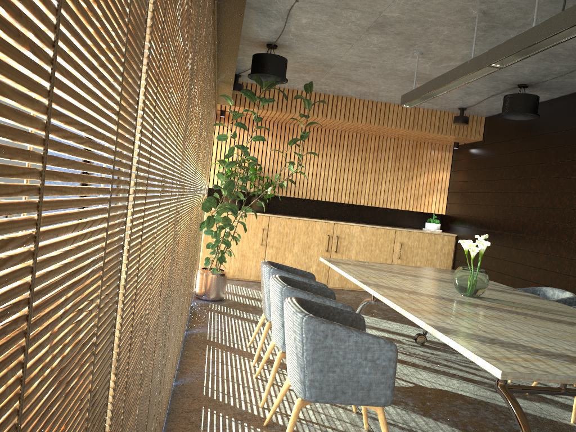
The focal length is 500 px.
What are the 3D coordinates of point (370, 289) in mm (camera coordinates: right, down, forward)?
(677, 599, 4069)

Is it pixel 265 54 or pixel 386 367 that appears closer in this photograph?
pixel 386 367

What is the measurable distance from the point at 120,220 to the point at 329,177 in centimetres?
908

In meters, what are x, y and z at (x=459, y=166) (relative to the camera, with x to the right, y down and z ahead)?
(3.43, -0.98, 9.95)

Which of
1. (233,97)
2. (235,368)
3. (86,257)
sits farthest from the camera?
(233,97)

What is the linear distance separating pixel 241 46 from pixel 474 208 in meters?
5.29

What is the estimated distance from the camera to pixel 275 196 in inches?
395

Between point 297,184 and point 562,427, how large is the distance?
6.63 metres

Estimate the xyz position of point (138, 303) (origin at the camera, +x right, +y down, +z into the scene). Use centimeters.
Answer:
(-41, 24, 136)

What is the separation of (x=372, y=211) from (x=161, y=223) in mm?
8891

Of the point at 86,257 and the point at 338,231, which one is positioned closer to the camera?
the point at 86,257

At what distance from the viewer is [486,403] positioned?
14.3 ft

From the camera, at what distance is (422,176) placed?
10244 millimetres

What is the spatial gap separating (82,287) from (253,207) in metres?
8.62

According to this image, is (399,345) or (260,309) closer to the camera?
(399,345)

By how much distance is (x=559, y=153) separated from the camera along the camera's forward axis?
706 centimetres

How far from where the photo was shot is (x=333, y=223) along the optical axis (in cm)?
939

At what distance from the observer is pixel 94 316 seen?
83cm

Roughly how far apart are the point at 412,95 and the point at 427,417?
357cm

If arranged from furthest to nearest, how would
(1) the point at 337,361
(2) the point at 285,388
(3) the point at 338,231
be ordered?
(3) the point at 338,231
(2) the point at 285,388
(1) the point at 337,361

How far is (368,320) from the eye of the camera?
707 centimetres

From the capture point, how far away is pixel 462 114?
8.63 m

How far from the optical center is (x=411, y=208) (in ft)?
33.6
